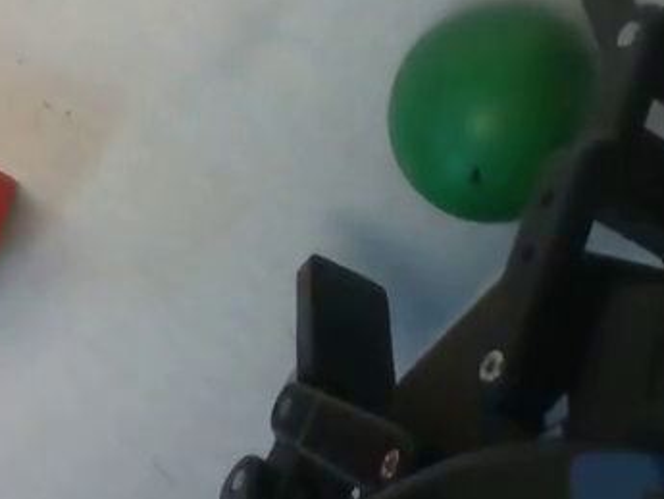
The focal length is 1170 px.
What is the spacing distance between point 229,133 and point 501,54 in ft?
0.260

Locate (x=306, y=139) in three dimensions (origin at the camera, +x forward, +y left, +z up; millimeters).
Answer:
(277, 6, 26)

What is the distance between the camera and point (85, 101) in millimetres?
275

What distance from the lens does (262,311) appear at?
12.56 inches

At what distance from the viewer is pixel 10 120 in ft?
0.920

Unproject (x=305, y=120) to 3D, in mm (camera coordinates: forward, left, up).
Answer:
(273, 6, 30)

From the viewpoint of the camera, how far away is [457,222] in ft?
0.956

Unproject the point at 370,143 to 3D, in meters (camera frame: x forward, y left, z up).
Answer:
(0.277, -0.009, 0.025)

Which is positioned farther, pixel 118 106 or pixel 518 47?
pixel 118 106

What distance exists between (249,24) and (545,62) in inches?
2.70

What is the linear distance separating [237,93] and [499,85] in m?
0.072

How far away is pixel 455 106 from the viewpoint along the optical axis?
0.737ft

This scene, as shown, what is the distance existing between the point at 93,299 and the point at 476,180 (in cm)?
13.4

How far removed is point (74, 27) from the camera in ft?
0.857

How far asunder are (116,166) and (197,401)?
0.296 ft

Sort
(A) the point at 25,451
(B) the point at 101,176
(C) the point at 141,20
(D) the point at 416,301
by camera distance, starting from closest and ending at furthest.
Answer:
1. (C) the point at 141,20
2. (B) the point at 101,176
3. (D) the point at 416,301
4. (A) the point at 25,451

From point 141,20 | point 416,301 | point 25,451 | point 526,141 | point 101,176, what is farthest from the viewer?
point 25,451

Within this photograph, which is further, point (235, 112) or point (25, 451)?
point (25, 451)

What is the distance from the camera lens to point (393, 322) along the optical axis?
0.317 metres

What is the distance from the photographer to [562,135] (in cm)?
22.5

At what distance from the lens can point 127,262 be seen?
1.018ft

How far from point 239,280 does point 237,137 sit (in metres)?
0.048
